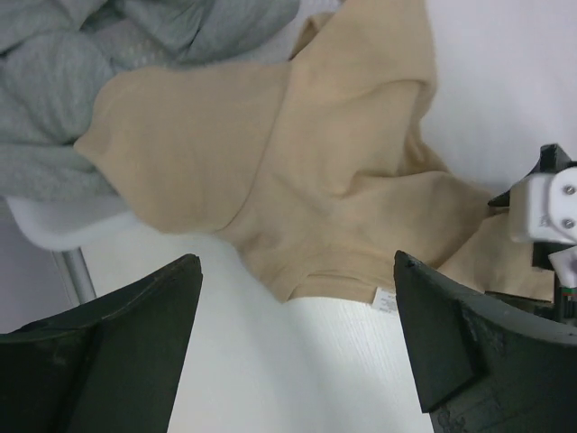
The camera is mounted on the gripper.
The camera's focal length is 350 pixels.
Does the tan shirt seen at (297, 162) appear to the left or to the right of the small white sewn-in tag seen at (386, 299) in the frame?
left
Would the fingertips overshoot the grey-green cloth t-shirt seen at (108, 54) if the gripper advanced 400 millimeters?
Yes
Which way does the small white sewn-in tag seen at (386, 299) have to go in the picture to reach the grey-green cloth t-shirt seen at (108, 54)? Up or down?
up
